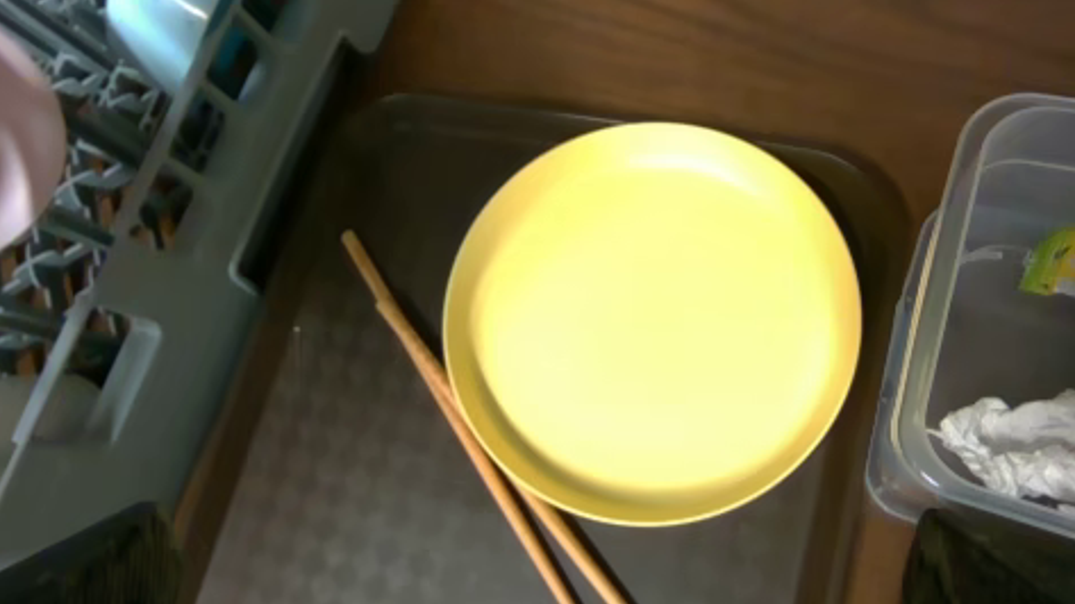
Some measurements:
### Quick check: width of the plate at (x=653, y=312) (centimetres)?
19 cm.

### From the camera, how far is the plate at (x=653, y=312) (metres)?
0.35 m.

